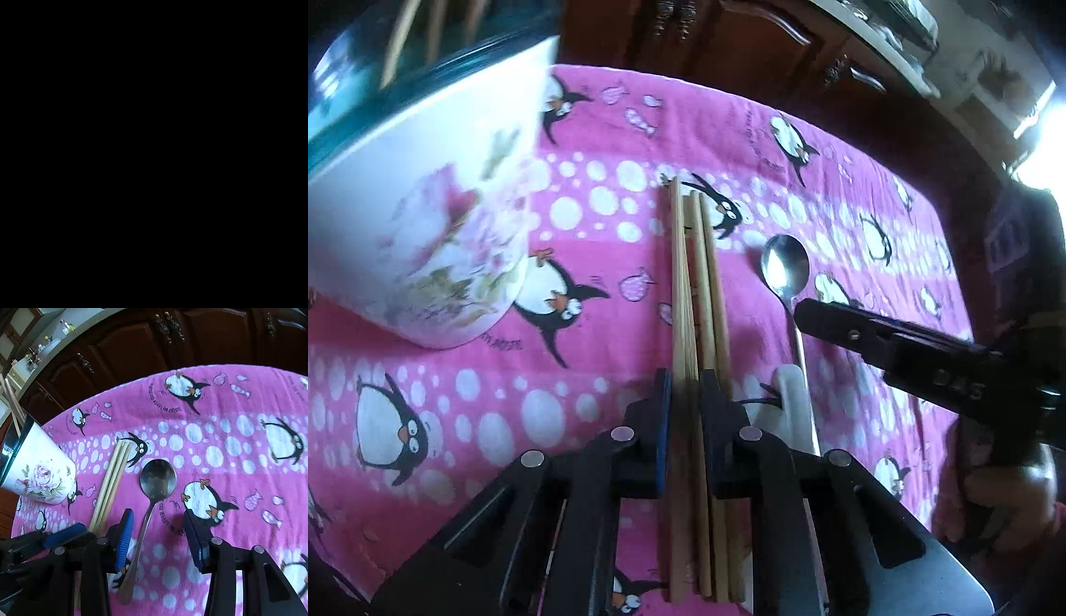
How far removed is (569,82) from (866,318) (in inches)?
8.76

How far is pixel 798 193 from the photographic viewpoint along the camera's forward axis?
0.698 feet

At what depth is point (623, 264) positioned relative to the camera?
5.74 inches

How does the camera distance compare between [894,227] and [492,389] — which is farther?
[894,227]

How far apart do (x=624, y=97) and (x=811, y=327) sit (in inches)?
7.29

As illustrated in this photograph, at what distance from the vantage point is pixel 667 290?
0.15 metres

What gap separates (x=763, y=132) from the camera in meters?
0.19

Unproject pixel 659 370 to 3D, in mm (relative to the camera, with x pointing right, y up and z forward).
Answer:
(-10, -25, 117)

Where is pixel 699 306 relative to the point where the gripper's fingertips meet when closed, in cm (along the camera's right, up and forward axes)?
(0.9, 3.7, 1.7)

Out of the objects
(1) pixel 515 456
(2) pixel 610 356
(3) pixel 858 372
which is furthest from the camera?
(3) pixel 858 372

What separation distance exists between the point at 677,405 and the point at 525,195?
0.336 ft

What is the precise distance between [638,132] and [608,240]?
0.08 metres

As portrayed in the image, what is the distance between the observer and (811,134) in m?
0.21

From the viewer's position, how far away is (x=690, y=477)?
0.11 metres

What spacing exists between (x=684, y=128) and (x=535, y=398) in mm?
187

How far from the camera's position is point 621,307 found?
0.444 feet

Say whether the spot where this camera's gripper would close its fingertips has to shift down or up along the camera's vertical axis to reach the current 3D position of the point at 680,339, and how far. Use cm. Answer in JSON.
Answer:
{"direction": "up", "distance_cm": 2.1}

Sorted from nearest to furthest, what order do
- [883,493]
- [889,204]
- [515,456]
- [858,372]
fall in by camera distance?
[883,493], [515,456], [858,372], [889,204]

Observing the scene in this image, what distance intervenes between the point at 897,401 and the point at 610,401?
20.4cm

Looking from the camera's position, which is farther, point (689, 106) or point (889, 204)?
point (889, 204)

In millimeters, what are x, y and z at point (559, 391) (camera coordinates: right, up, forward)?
(-51, -34, 110)

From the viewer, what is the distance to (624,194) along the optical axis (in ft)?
0.54

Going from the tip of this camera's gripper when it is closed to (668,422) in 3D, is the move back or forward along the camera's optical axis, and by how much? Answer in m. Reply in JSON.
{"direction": "back", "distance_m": 0.040}

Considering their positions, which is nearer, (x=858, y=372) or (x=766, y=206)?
(x=858, y=372)

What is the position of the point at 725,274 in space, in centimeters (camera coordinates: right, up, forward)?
(2.4, 2.0, 16.4)

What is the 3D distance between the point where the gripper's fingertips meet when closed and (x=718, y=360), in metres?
0.02

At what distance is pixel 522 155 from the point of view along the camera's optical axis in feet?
0.21
